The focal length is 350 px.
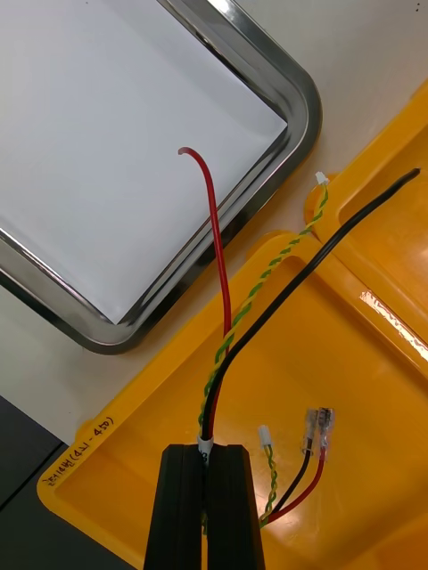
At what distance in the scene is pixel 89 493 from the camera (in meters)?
0.31

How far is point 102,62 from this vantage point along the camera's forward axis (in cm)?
25.1

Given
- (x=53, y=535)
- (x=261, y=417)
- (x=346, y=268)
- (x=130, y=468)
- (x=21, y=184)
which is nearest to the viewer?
(x=346, y=268)

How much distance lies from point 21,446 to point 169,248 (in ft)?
1.46

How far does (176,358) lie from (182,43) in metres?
0.22

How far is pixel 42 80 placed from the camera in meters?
0.26

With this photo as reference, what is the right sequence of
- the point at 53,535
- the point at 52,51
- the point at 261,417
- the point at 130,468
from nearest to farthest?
1. the point at 52,51
2. the point at 261,417
3. the point at 130,468
4. the point at 53,535

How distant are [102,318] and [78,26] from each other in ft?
0.72

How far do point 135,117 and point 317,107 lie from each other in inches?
5.12

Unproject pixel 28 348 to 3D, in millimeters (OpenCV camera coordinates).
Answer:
(-166, 60, 325)

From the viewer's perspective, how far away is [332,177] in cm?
26.2

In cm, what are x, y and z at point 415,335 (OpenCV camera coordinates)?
(13.7, 3.3, 23.0)

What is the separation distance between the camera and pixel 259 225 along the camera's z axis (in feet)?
0.92

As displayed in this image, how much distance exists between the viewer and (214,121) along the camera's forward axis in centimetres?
25.8

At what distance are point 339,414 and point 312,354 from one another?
2.69 inches

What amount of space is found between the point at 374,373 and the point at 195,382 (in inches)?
6.29

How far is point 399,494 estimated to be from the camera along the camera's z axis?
0.35 m

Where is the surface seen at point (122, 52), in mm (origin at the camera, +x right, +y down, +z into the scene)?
(-60, -166, 249)

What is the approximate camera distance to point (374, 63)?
245mm

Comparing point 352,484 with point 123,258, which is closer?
point 123,258

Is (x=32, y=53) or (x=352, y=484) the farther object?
(x=352, y=484)

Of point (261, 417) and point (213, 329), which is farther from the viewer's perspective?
point (261, 417)

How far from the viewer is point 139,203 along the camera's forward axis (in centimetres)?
27.8
